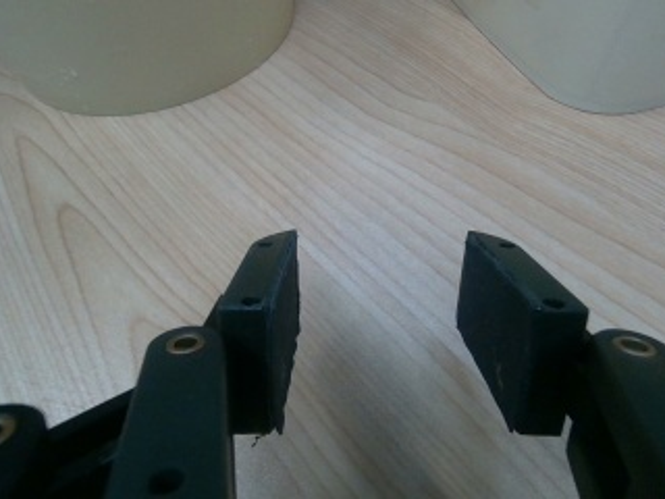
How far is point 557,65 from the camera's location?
161 millimetres

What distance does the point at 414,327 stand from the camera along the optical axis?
4.80 inches

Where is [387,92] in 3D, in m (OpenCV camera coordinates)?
(0.022, -0.063, 0.181)

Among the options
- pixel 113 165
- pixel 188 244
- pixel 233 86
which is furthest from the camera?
pixel 233 86

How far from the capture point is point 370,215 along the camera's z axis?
145 mm

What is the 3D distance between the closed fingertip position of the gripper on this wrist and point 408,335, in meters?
0.021

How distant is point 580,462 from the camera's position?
0.221 ft

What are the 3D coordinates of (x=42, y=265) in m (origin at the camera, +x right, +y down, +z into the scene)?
(-0.093, 0.005, 0.144)

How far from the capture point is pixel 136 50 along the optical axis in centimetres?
16.2

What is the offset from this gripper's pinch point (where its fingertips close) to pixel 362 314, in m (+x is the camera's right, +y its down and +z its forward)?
(-0.001, 0.012, 0.013)

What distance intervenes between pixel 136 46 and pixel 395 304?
0.129m

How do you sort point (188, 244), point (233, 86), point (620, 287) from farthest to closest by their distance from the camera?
1. point (233, 86)
2. point (188, 244)
3. point (620, 287)

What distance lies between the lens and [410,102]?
0.176 meters

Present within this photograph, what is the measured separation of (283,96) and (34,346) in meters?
0.124

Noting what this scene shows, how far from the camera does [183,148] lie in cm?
17.1

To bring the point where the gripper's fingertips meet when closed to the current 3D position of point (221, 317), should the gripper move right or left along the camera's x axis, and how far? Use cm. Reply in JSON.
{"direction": "left", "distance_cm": 2.7}

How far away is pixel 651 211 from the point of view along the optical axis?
5.42 inches

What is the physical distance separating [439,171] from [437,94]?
4.2 cm

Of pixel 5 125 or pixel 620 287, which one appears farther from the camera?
pixel 5 125

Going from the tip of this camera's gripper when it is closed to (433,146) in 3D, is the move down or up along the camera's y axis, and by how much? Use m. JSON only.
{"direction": "up", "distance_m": 0.043}

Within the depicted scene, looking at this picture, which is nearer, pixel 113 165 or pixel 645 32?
pixel 645 32

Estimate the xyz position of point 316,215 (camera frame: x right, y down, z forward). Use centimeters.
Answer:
(-0.5, -1.1, 14.7)

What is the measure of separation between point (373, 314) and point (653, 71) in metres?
0.126

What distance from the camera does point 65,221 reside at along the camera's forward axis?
15.4 cm

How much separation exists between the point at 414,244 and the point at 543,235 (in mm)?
39

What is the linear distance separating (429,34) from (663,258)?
5.29 inches

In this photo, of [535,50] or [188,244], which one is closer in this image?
[188,244]
